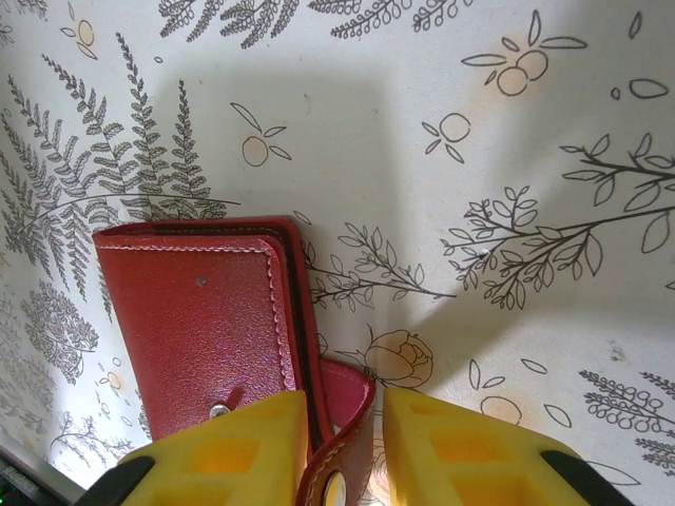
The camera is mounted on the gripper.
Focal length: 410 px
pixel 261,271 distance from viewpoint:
98 mm
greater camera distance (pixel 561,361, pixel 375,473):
pixel 375,473
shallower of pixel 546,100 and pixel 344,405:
pixel 546,100
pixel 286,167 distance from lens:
104 mm
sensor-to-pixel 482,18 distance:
73 mm
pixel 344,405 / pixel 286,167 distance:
66 mm
